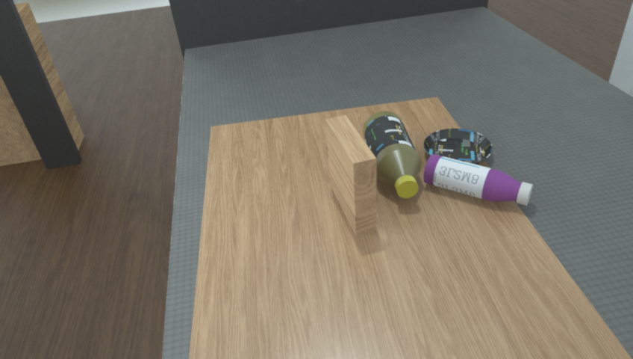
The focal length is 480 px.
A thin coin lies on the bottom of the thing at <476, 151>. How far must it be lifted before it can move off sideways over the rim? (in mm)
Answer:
14 mm.
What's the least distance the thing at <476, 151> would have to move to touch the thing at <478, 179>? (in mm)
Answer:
9 mm.
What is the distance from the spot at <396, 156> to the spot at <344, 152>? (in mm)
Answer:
108 mm.
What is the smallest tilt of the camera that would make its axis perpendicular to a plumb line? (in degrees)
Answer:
36°.
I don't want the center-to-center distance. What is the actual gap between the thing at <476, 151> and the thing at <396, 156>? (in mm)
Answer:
26 mm.
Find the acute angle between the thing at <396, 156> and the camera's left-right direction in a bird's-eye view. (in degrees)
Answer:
85°.
